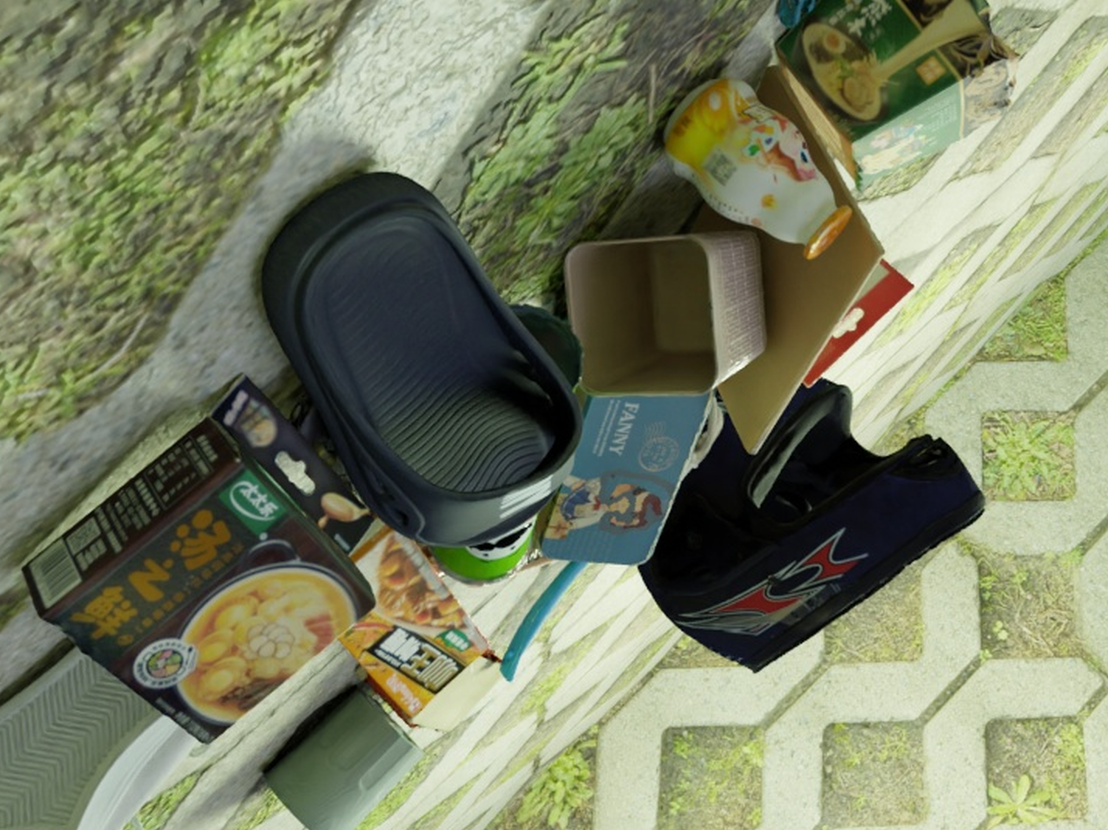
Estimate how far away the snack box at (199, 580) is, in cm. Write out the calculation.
Opposite edges: (101, 667), (332, 468)
Real size: about 13.6 cm
Size in pixels = sqrt((332 - 101)^2 + (667 - 468)^2) = 305 px
Focal length: about 1420 px
Distance from the camera = focal length * real size / size in pixels = 1420 * 13.6 / 305 = 63.3 cm
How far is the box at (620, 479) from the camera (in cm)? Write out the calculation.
Opposite edges: (659, 394), (601, 564)
Real size: about 12.4 cm
Size in pixels = sqrt((659 - 601)^2 + (564 - 394)^2) = 180 px
Distance from the camera = focal length * real size / size in pixels = 1420 * 12.4 / 180 = 97.8 cm
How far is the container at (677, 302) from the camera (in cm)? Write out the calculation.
Opposite edges: (567, 313), (765, 313)
Real size: about 11.8 cm
Size in pixels = 765 - 567 = 198 px
Distance from the camera = focal length * real size / size in pixels = 1420 * 11.8 / 198 = 84.6 cm
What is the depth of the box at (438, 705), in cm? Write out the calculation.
Opposite edges: (365, 672), (501, 676)
Real size: about 11.5 cm
Size in pixels = sqrt((501 - 365)^2 + (676 - 672)^2) = 136 px
Distance from the camera = focal length * real size / size in pixels = 1420 * 11.5 / 136 = 120.1 cm
